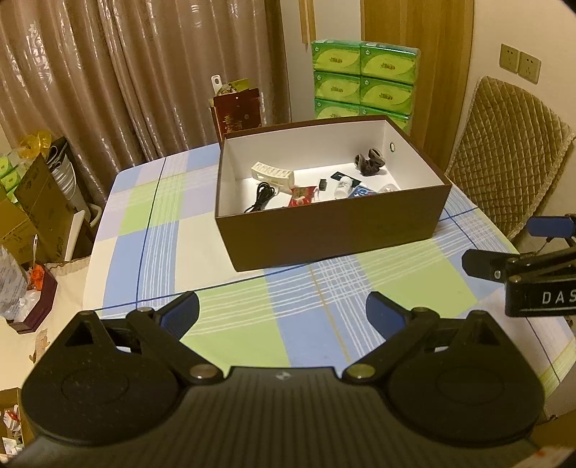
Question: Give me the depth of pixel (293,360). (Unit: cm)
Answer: 31.1 centimeters

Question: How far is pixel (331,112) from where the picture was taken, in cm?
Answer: 67.5 centimeters

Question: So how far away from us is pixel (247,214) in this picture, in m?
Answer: 0.328 meters

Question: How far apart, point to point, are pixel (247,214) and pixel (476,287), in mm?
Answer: 371 millimeters

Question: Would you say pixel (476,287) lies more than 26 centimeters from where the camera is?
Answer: yes

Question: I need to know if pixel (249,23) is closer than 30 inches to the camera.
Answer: no

